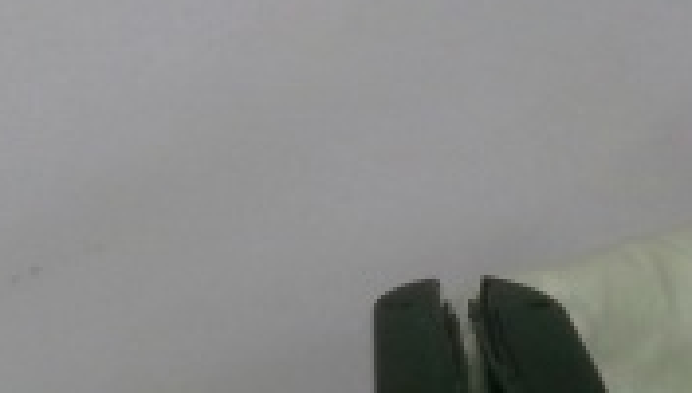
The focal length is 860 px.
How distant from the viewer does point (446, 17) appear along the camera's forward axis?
325 mm

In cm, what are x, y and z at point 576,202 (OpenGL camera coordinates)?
(7.3, -0.2, -26.9)

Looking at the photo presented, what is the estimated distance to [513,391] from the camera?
83mm

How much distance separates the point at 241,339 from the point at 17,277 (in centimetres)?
6.3

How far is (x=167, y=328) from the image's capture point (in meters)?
0.23

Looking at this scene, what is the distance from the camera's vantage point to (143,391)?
212 mm

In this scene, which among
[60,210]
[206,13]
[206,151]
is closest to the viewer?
[60,210]

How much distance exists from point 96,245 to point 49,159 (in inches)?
1.44

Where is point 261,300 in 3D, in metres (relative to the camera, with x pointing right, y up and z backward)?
(-0.023, -0.029, -0.234)

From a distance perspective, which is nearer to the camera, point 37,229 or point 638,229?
point 37,229

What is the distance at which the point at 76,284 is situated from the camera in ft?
0.76

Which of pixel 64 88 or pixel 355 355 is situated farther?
pixel 64 88

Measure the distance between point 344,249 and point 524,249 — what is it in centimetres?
5.4

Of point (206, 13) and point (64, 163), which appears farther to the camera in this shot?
point (206, 13)

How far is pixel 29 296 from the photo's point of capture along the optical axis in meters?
0.23

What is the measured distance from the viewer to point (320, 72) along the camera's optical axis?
299 mm

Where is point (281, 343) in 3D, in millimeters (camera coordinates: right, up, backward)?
(-17, -39, -225)

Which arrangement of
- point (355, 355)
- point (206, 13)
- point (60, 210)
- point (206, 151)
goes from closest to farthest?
point (355, 355) < point (60, 210) < point (206, 151) < point (206, 13)

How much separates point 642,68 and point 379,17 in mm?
98

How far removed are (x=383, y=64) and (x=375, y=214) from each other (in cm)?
6.8

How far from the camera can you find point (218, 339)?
0.22 metres

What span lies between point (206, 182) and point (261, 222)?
22 mm

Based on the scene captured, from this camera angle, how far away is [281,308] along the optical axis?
23.3cm
